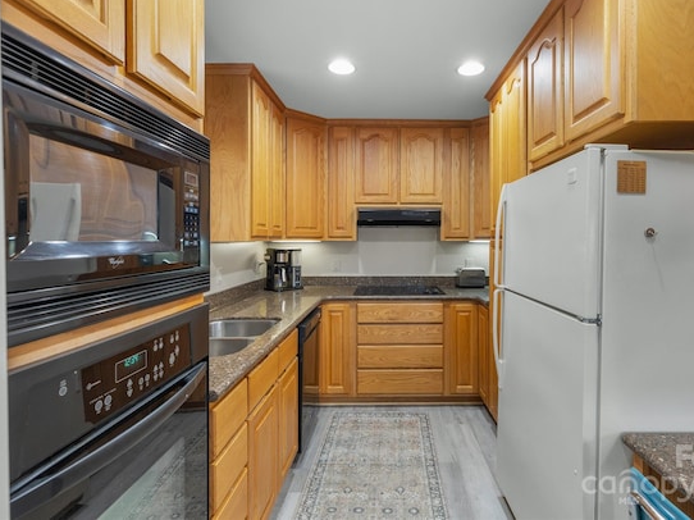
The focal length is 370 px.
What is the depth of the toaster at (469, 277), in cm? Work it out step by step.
Opposite edges: (455, 277), (487, 277)
True size: about 30.2 cm
Apparent size = 487 - 455 = 32 px
Depth = focal length * true size / apparent size = 370 * 30.2 / 32 = 349.2 cm
